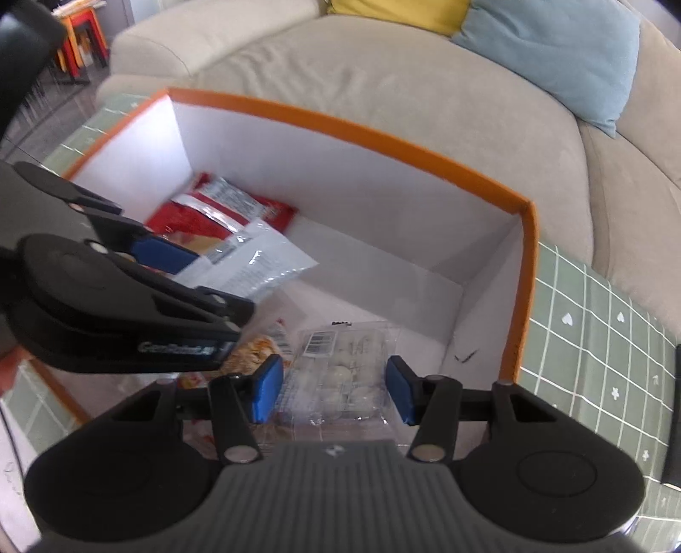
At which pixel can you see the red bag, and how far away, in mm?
(221,208), 250 mm

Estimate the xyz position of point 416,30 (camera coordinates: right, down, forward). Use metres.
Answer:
(0.197, -0.620, 0.568)

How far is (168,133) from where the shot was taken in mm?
233

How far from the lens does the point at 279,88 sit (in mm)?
401

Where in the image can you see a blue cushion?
[553,51]

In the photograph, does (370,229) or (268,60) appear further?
(268,60)

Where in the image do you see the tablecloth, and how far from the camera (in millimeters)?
(596, 323), 259 millimeters

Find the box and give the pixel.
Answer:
(341,123)

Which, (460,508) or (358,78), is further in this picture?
(358,78)

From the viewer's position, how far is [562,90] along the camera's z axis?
0.467 meters

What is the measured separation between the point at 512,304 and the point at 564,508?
128 millimetres

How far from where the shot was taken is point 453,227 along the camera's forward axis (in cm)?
21.2

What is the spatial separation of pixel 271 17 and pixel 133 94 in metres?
0.402

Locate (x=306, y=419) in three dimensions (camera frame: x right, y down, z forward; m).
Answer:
(-0.011, 0.049, 0.112)

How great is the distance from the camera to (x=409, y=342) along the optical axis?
0.779 feet

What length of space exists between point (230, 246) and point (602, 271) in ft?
1.471

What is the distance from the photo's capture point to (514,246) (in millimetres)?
172

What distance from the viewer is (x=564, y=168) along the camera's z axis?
1.237ft

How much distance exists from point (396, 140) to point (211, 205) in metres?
0.161

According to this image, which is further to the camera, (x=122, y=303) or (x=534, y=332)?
(x=534, y=332)

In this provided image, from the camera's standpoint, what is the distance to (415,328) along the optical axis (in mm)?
243
